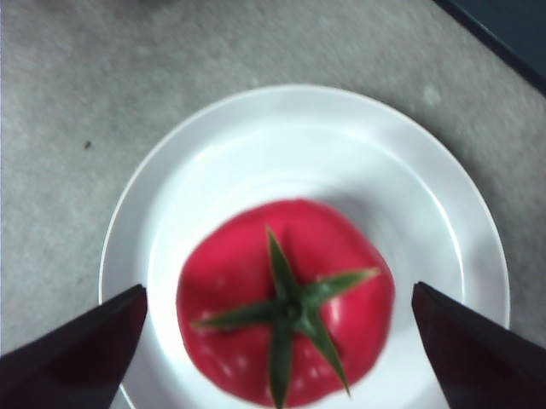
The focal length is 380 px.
- to point at the tomato located at (286, 336) how must the gripper move in left right and up down
- Right 1 millimetre, down 13 millimetres
